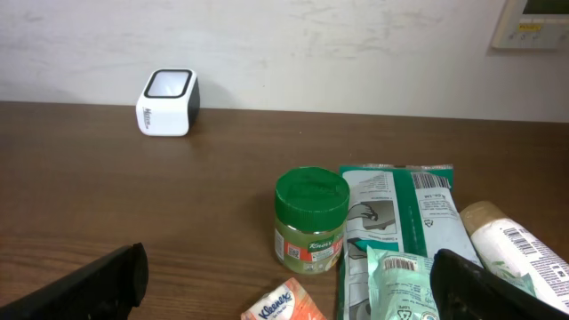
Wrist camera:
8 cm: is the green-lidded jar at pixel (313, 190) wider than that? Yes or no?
No
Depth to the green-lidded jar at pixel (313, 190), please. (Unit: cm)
25.1 cm
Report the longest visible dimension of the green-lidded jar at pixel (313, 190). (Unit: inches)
3.9 in
